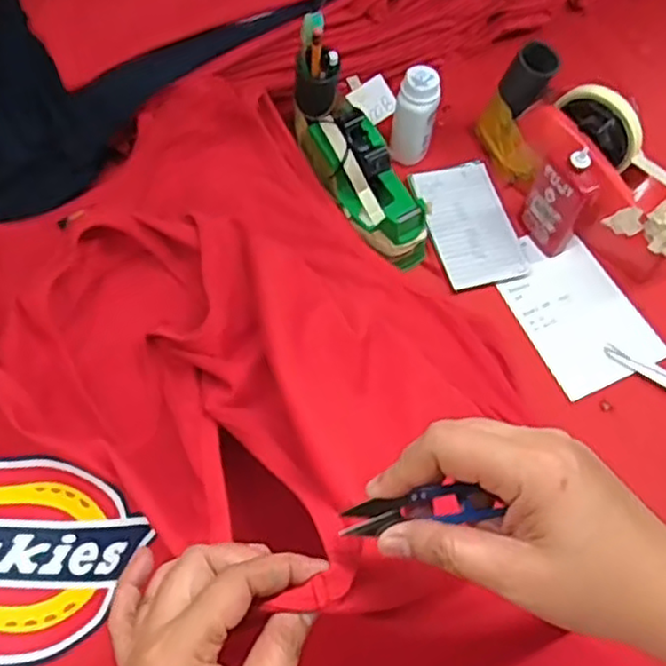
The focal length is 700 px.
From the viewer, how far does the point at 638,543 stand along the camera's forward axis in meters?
0.301

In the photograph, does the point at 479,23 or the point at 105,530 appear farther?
the point at 479,23

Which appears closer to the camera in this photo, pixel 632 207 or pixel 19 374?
pixel 19 374

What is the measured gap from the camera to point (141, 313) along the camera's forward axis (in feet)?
1.968

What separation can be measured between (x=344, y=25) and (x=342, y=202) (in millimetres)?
188

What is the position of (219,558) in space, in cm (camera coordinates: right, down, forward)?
(-5.5, 11.0, 34.3)

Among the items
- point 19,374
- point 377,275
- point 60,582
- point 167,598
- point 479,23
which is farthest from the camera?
point 479,23

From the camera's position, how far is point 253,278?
0.581 metres

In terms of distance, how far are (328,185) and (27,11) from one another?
0.956ft

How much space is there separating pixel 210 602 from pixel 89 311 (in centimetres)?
34.8

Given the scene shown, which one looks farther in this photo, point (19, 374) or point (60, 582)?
point (19, 374)

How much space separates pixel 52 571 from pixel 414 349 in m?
0.311

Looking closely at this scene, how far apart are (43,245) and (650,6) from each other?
76.5 centimetres

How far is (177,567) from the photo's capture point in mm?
332

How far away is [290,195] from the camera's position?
64.4 centimetres

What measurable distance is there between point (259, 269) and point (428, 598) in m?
0.290

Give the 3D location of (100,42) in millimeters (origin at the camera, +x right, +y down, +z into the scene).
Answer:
(-202, -254, 613)

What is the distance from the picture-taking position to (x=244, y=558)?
0.348 m

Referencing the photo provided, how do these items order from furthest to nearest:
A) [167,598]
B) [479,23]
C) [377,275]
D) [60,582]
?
[479,23] → [377,275] → [60,582] → [167,598]

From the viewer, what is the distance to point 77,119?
643mm

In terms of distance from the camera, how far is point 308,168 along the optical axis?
653mm

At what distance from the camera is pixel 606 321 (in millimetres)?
659

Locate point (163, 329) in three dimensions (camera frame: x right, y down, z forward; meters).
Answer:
(-0.135, -0.002, 0.560)
